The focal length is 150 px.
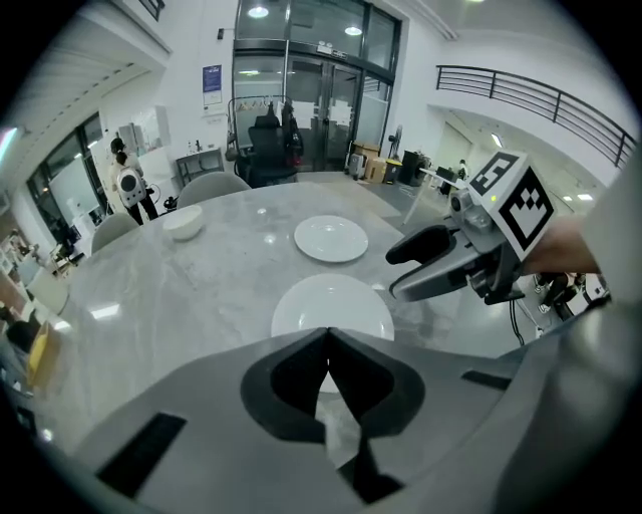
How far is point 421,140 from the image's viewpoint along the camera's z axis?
324.5 cm

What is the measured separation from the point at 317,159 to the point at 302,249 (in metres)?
3.598

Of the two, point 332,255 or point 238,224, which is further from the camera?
point 238,224

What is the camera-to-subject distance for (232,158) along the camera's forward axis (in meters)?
2.124

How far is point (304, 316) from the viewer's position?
193 millimetres

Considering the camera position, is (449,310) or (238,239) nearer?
(449,310)

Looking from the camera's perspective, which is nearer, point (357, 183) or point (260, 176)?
point (260, 176)

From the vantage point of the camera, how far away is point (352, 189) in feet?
8.933

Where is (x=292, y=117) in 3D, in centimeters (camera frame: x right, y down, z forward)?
(-56.8, -235.8, 204.9)

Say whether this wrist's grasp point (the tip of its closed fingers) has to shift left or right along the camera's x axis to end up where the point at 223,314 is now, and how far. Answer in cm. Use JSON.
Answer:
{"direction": "left", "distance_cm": 15.4}

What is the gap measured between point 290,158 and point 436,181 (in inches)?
184.60

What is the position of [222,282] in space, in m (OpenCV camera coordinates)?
(-0.172, 0.046, 0.222)

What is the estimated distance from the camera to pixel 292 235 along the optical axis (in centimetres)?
32.5

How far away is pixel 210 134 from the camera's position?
1754mm

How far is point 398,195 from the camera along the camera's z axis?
2860 millimetres

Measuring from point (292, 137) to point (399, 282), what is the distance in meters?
2.957

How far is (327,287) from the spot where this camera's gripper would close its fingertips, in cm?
11.6

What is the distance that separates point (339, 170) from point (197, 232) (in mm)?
3879

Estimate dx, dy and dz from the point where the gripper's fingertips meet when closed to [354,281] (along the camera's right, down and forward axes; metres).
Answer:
(0.038, -0.011, 0.125)

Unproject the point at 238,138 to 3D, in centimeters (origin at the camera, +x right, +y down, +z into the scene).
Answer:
(-162.0, -217.8, 217.3)

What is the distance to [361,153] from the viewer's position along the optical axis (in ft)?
9.848

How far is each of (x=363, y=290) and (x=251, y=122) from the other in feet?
11.015

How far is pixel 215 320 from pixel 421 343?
0.295 metres

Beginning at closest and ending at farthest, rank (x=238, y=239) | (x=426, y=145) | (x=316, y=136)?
(x=238, y=239) < (x=316, y=136) < (x=426, y=145)

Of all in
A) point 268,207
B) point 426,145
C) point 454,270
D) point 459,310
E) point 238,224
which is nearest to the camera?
point 454,270

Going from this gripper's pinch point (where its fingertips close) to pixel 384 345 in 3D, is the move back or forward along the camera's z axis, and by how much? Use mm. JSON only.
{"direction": "back", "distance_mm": 37}

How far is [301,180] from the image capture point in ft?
9.322
